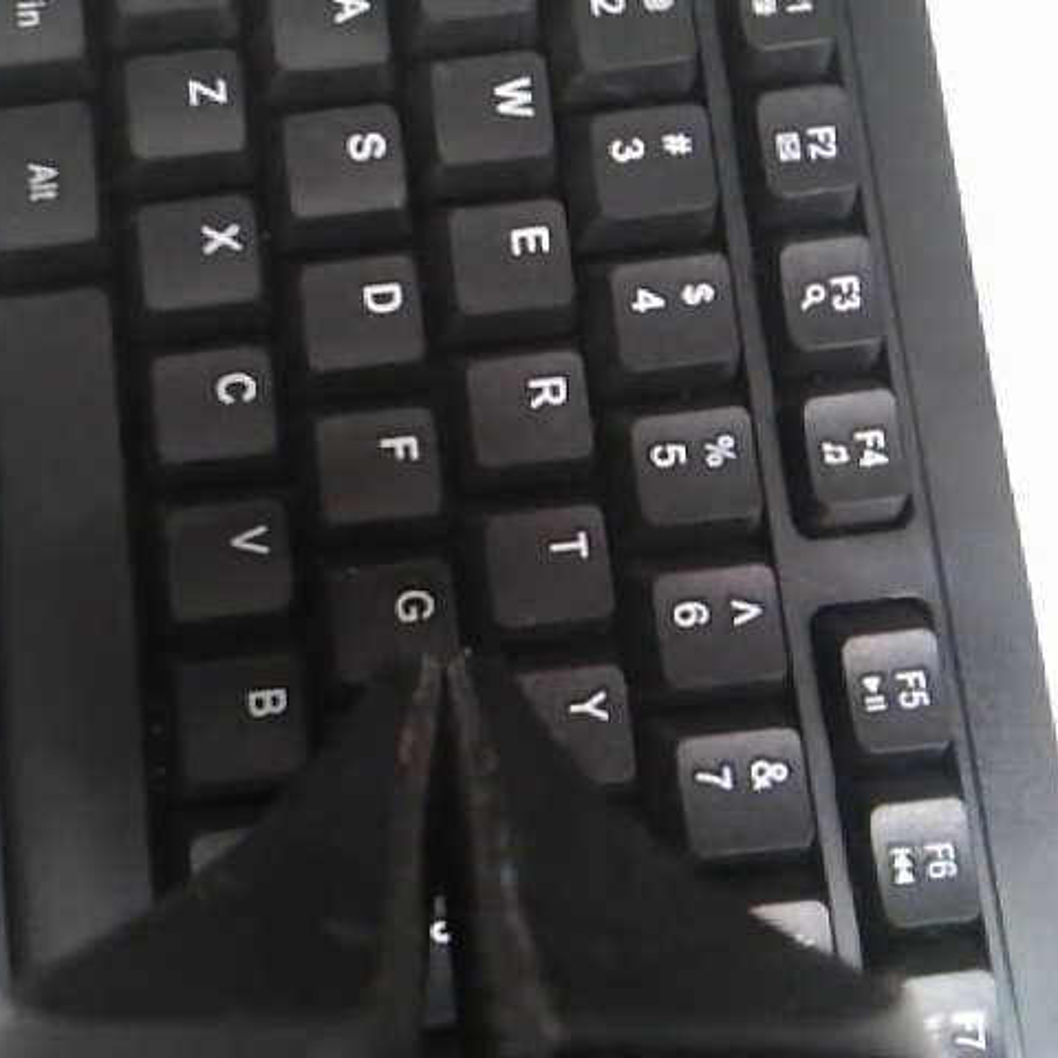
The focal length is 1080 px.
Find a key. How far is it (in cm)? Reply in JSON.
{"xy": [36, 219], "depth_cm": 13.2}
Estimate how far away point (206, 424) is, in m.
0.129
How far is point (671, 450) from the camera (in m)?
0.128
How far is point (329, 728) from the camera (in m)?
0.126
